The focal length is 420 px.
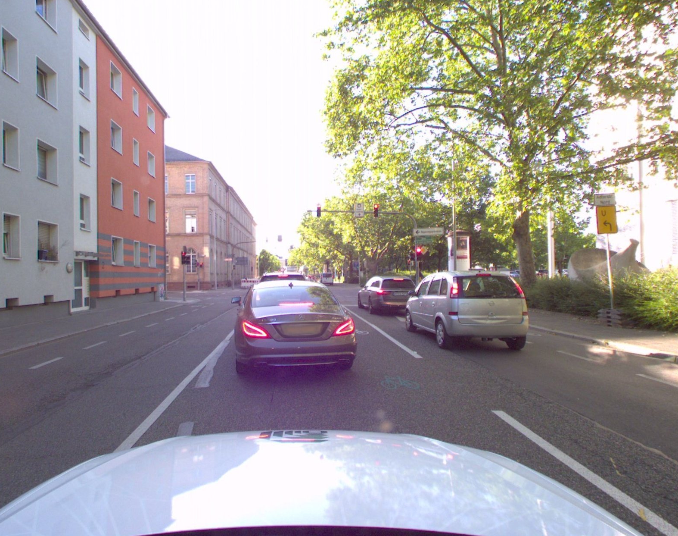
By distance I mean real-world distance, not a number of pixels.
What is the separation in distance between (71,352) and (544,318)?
1329cm

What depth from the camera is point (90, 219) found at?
54.2 feet

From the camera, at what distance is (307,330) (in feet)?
19.2

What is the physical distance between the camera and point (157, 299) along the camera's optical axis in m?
24.8

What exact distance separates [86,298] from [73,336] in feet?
23.3

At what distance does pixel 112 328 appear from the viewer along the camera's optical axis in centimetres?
1232

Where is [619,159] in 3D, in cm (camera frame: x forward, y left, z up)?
(1711, -1024, 397)

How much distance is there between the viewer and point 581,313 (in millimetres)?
14002

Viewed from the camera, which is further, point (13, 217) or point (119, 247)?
point (119, 247)

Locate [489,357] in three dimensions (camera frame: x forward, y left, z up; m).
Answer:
(7.97, -2.63, -1.60)

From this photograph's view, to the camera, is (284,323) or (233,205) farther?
(233,205)

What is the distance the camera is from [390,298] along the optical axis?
15715 mm

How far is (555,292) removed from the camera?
15.1m

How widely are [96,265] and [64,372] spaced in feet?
40.6

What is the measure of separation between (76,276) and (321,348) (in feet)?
47.9

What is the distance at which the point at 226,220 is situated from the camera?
181ft

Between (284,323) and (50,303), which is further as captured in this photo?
(50,303)

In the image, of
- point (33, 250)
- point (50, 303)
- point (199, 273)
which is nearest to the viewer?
point (33, 250)

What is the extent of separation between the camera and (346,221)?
47.9 meters

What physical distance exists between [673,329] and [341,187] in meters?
39.8

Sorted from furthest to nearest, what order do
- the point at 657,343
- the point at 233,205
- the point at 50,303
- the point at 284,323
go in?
the point at 233,205 → the point at 50,303 → the point at 657,343 → the point at 284,323

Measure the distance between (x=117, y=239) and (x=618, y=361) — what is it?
65.5 feet

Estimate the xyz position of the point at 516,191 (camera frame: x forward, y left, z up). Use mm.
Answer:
(15981, -6169, 2708)
